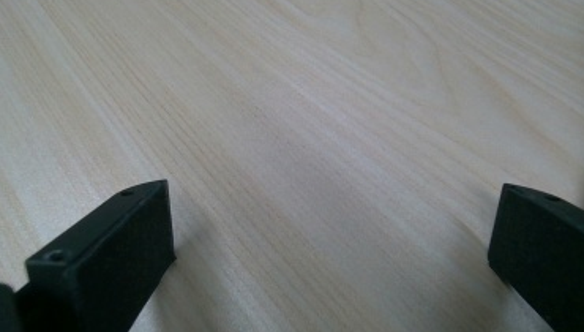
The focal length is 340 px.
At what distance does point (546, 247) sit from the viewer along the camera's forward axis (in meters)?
0.068

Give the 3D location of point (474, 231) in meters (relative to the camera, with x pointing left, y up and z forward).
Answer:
(-0.054, -0.019, 0.100)

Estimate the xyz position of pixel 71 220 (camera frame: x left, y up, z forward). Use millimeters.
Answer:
(66, -16, 103)

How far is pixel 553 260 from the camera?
2.62 inches

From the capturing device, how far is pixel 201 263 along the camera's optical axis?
3.82 inches

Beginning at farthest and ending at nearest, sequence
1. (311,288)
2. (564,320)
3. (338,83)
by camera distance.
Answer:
(338,83) > (311,288) > (564,320)

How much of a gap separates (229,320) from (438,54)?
0.120m

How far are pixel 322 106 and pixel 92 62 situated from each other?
0.298 ft

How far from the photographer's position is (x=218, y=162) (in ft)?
0.368

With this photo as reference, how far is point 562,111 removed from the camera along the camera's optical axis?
0.393ft

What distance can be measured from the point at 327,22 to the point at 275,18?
0.022 m

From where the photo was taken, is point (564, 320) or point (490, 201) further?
point (490, 201)

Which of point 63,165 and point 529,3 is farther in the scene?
point 529,3

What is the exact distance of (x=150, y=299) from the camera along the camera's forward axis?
9.3 centimetres

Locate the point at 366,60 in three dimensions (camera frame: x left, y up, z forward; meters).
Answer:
(-0.029, 0.040, 0.132)

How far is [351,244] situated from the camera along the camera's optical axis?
0.099m

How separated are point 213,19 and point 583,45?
0.149m

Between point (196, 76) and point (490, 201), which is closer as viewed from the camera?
point (490, 201)

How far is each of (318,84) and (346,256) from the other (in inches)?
2.50

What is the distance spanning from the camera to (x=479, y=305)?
91mm

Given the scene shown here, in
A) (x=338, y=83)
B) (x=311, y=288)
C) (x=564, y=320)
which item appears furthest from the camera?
(x=338, y=83)

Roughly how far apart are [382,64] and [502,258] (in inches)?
3.17

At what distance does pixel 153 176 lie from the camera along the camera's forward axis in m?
0.110
